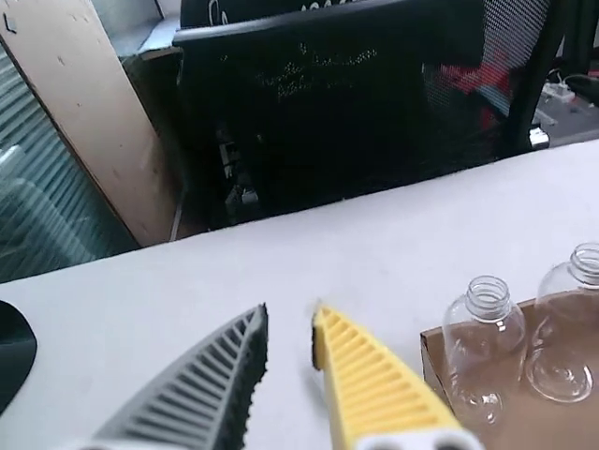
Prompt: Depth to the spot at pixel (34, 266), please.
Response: approximately 94.5 centimeters

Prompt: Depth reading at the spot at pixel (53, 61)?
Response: approximately 98.0 centimeters

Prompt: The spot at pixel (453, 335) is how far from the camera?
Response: approximately 22.1 centimeters

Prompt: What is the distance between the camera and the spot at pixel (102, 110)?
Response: approximately 114.9 centimeters

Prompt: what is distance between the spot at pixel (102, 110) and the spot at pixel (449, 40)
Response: approximately 96.0 centimeters

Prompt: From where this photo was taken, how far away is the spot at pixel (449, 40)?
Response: approximately 51.9 centimeters

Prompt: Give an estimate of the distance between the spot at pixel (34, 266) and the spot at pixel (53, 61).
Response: approximately 47.3 centimeters

